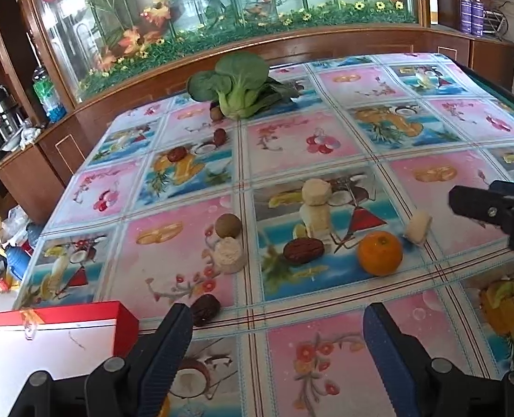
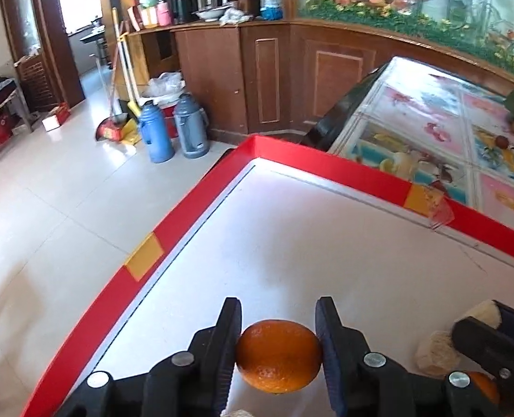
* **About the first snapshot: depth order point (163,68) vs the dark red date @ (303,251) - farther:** Point (163,68).
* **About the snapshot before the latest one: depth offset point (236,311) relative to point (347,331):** 3 cm.
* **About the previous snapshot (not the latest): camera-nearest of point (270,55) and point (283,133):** Point (283,133).
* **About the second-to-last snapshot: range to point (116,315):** 17 cm.
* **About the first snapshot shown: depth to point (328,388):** 14 cm.
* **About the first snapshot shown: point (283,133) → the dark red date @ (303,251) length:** 21 cm.
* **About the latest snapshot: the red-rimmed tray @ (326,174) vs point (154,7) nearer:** The red-rimmed tray @ (326,174).
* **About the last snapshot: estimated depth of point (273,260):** 17 cm.
